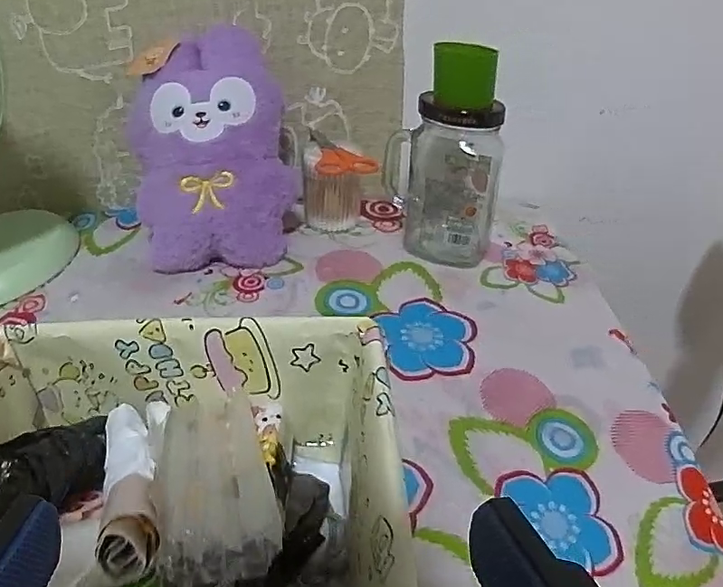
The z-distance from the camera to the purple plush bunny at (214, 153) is 17.2 in.
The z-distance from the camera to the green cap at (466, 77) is 16.1 in.
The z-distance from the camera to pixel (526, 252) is 20.5 in.
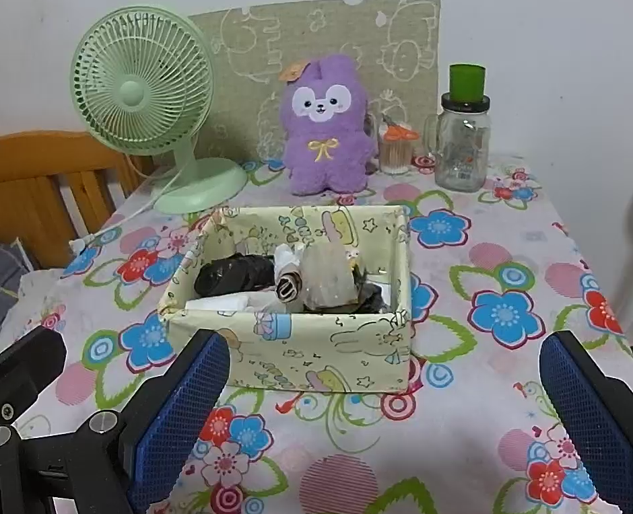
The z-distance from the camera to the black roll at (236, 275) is 13.6 in.
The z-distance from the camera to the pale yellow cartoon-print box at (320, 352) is 12.2 in.
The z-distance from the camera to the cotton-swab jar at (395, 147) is 24.8 in.
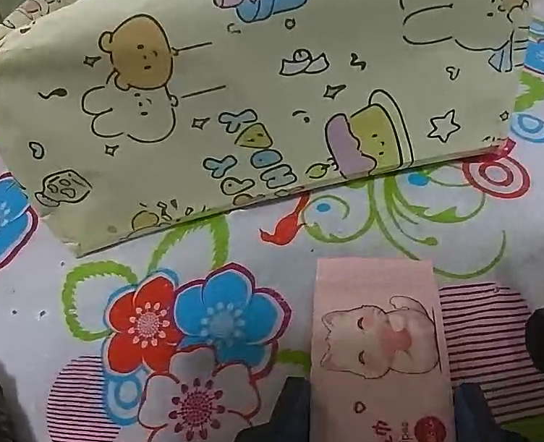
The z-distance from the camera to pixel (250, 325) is 5.7 in.
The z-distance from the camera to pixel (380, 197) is 6.9 in.
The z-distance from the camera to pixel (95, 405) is 5.3 in.
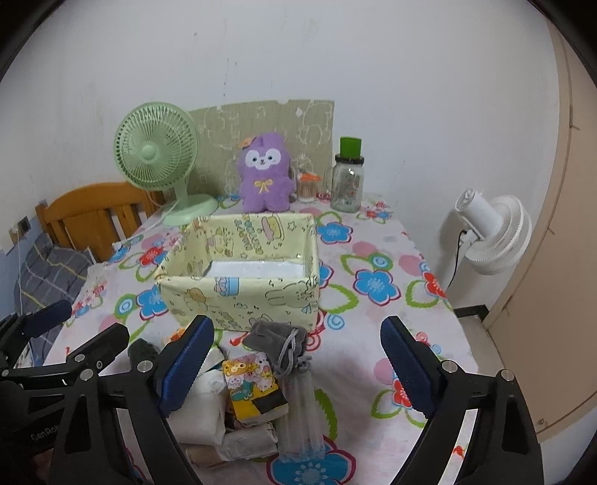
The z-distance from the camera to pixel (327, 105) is 20.8 in.
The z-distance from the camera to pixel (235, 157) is 24.4 in.
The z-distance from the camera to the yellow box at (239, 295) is 9.4 in.
